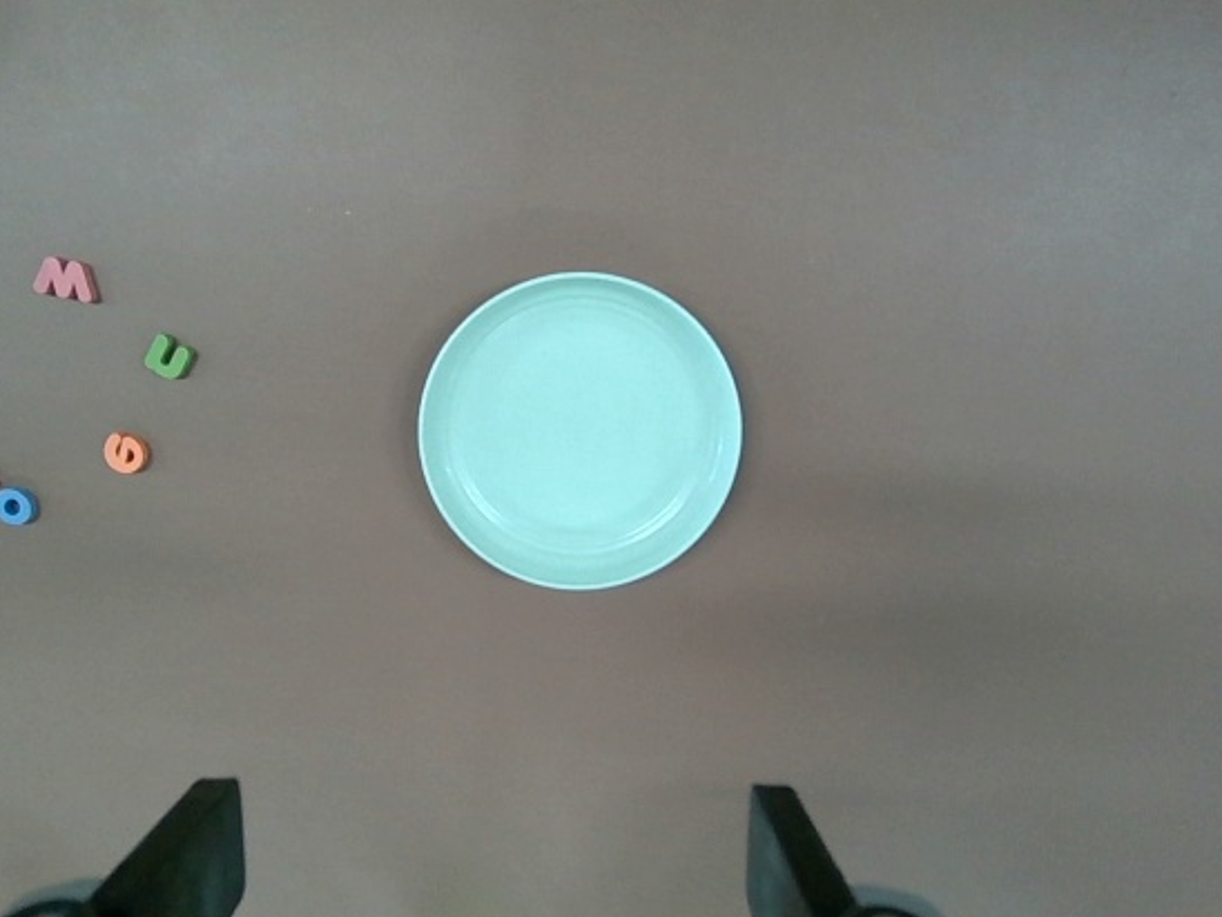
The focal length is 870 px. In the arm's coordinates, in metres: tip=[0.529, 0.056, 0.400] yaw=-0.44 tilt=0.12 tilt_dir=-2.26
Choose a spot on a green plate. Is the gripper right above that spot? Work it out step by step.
Green plate: pixel (578, 431)
Spot straight below the gripper: (555, 438)
Error right in the image ≈ 0.014 m
Error up in the image ≈ 0.005 m
Image right, in the arm's axes = (cos(yaw), sin(yaw)) = (cos(-0.44), sin(-0.44)) = (0.905, -0.426)
Image up, in the arm's axes = (-sin(yaw), cos(yaw)) = (0.426, 0.905)
Move = error right × image right + error up × image up = 0.014 × (0.905, -0.426) + 0.005 × (0.426, 0.905) = (0.015, -0.001) m
Target = tip + move = (0.529, 0.056) + (0.015, -0.001) = (0.544, 0.055) m
Length of the move = √(0.015² + (-0.001)²) = 0.015 m
Lined up (within 0.02 m)? 0.015 < 0.02, so yes
